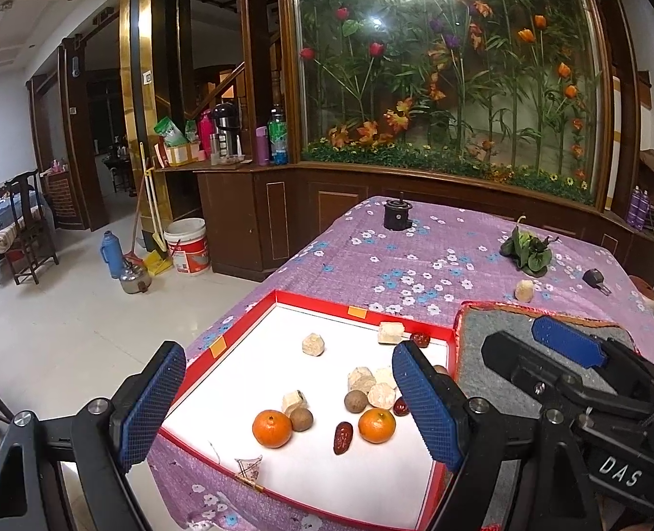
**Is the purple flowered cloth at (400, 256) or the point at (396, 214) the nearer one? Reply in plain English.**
The purple flowered cloth is closer to the camera.

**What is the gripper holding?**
Nothing

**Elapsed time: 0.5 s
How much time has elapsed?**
0.5 s

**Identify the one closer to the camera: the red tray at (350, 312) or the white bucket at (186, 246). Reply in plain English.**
Closer: the red tray

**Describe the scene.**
A table covered with a purple flowered cloth stands in a room with dark wood trim and a large panel of artificial flowers and greenery. On the table is a white board with a red border, holding orange fruits, brown round items, dark red dates and pale chunks. Black gripper arms with blue pads reach in from the bottom of the view.

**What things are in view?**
Orange fruits, dark red dates, brown round items, pale chunks, a red-edged white board, a flowered tablecloth, a small black pot, green leaves, a bucket, a blue jug, bottles, chairs and gripper arms are in view.

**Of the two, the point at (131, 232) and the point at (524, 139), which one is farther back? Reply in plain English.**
The point at (131, 232) is further.

